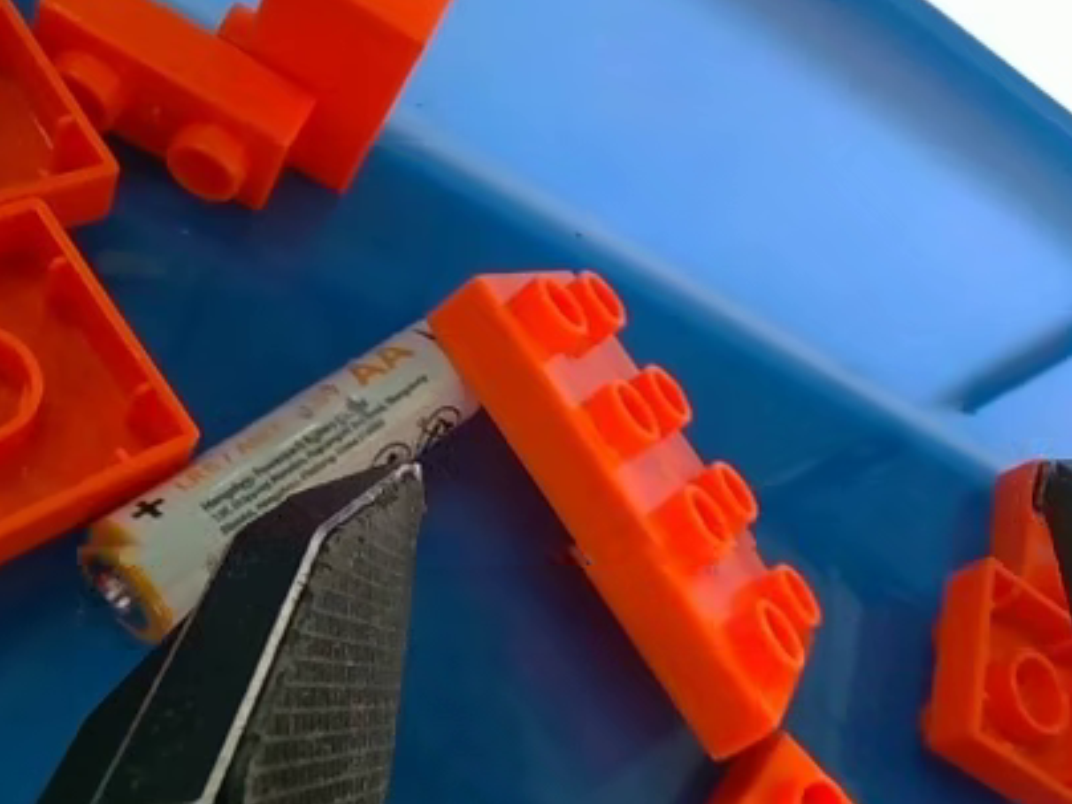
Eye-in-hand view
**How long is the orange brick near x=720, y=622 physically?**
0.063m

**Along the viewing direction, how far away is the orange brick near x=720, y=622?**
0.127m

